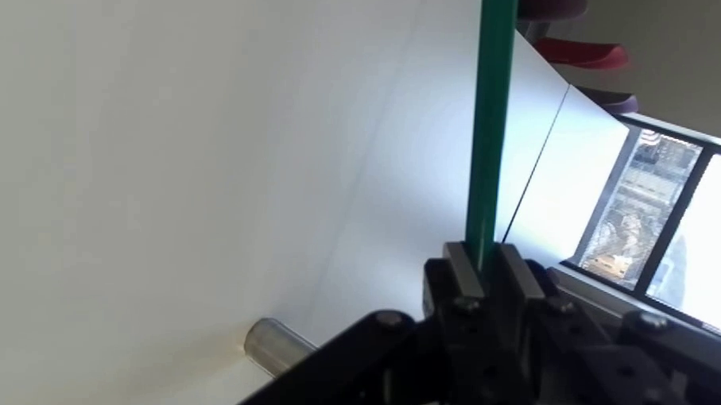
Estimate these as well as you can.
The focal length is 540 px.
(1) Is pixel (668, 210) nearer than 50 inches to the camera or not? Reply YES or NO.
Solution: NO
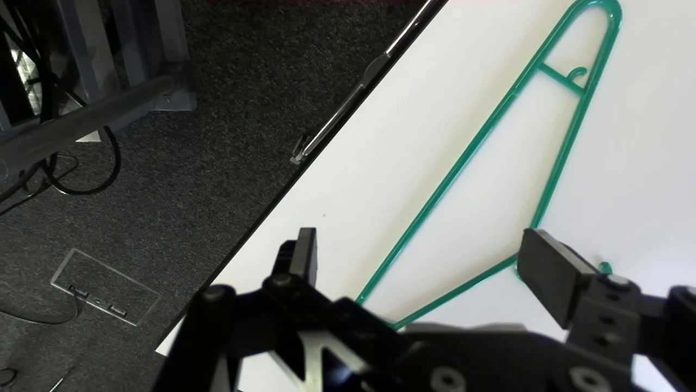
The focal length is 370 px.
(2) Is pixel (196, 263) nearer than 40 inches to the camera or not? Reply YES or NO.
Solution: NO
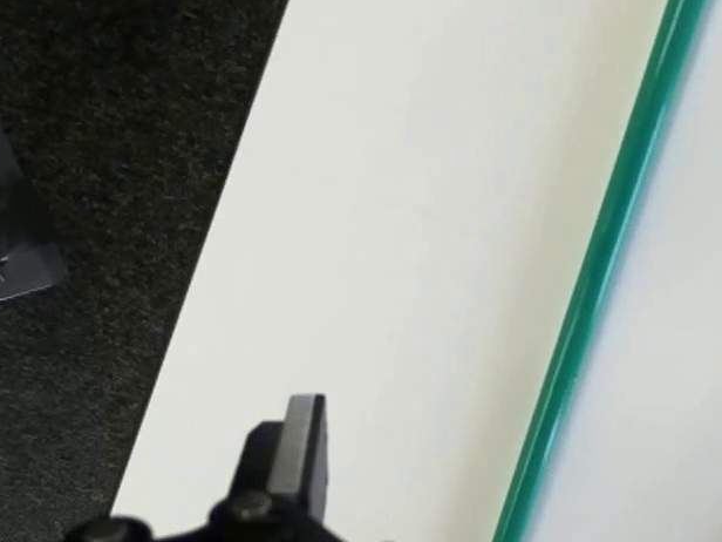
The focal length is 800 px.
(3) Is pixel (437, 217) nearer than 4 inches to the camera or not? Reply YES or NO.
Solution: NO
